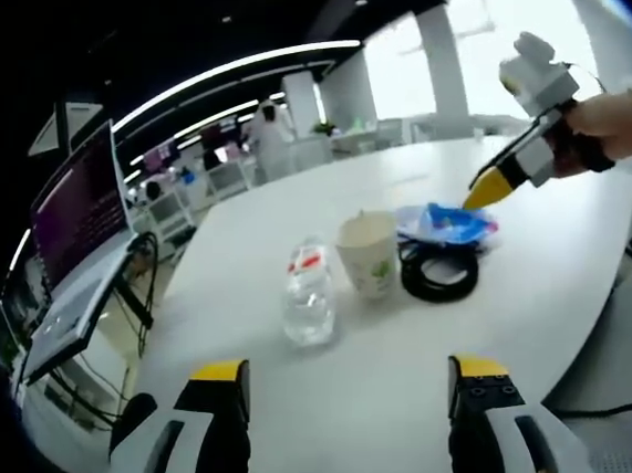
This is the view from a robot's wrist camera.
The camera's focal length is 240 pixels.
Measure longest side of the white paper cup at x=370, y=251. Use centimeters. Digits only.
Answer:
10.1
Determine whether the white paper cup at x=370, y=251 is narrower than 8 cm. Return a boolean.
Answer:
true
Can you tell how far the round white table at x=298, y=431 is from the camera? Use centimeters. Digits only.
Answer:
15.8
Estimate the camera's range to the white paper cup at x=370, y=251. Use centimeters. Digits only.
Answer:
22.7
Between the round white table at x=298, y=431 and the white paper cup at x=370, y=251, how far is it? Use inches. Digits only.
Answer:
7.1
